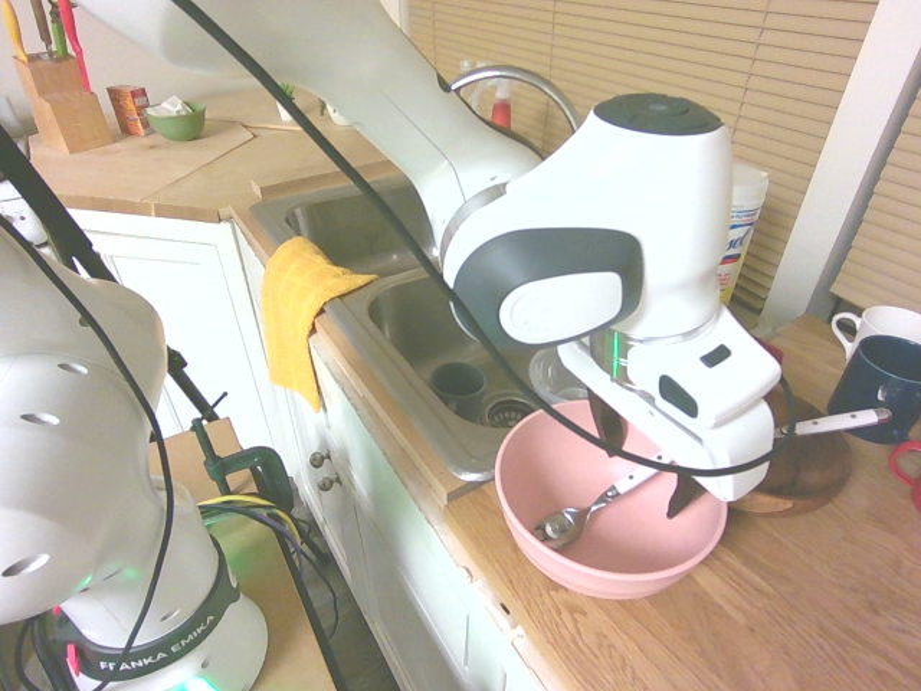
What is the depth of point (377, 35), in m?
0.311
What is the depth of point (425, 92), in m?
0.345
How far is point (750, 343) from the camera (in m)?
0.360
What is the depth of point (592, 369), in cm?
47.4
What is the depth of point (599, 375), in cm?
46.7
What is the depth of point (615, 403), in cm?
46.3
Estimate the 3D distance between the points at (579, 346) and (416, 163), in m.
0.207
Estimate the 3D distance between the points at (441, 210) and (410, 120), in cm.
5.9
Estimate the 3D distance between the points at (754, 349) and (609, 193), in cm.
15.0
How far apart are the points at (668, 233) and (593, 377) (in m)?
0.193
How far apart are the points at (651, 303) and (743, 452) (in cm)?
11.5
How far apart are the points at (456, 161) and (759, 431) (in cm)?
26.2
